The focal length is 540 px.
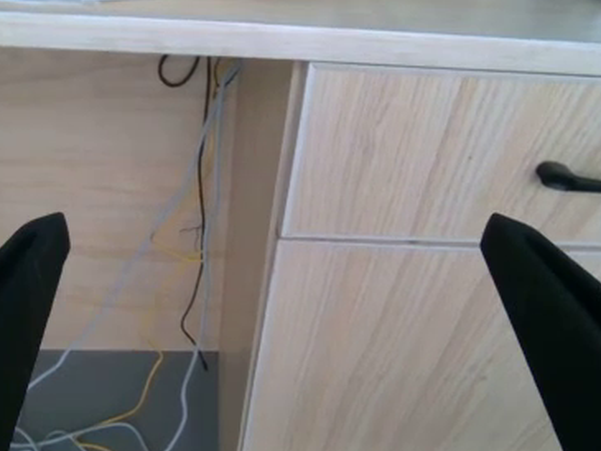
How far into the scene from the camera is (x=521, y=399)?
0.56 metres

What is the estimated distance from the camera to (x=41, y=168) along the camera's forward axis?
2.977ft

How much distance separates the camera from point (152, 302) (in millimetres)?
1145

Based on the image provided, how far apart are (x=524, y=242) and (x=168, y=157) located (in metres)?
0.85

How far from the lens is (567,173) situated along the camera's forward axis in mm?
354

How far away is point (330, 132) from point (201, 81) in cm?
57.5

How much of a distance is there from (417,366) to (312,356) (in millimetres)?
98

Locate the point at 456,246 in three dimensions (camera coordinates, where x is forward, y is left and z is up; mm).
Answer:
(400, -108, -15)

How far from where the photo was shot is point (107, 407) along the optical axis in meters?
1.12

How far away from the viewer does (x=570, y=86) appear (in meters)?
0.33

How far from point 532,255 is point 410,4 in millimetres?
248

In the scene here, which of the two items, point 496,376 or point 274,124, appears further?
point 496,376

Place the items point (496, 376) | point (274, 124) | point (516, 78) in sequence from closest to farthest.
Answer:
point (516, 78) < point (274, 124) < point (496, 376)

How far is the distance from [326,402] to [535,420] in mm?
228

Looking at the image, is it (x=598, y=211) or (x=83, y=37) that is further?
(x=598, y=211)

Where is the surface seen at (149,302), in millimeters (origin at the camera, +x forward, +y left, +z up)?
(1144, 327, -166)

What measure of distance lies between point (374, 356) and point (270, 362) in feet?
0.30

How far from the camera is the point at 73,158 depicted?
2.962ft

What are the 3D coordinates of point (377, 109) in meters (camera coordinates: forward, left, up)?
(0.317, -0.042, 0.064)

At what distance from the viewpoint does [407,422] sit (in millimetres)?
570

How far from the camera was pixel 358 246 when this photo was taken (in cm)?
38.8

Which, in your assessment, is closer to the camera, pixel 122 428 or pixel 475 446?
pixel 475 446

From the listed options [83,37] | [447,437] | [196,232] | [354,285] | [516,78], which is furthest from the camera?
[196,232]
